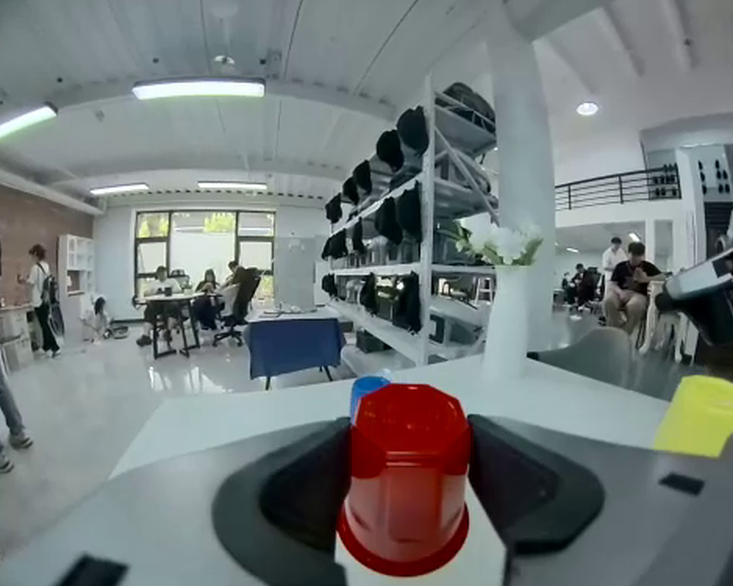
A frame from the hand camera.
> What distance separates the spot at pixel column 427, row 313 from the camera in feet? No need to be exact. Digits only.
3
> I'd like to know the distance between the spot at pixel column 454, row 141 and the spot at pixel column 219, row 172. Measure in feet. No need to be exact. Digits only.
13
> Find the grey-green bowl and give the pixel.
No grey-green bowl visible
> Where in the image can you see a red cup?
column 410, row 475
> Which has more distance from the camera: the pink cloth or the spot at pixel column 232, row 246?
Pink cloth not found
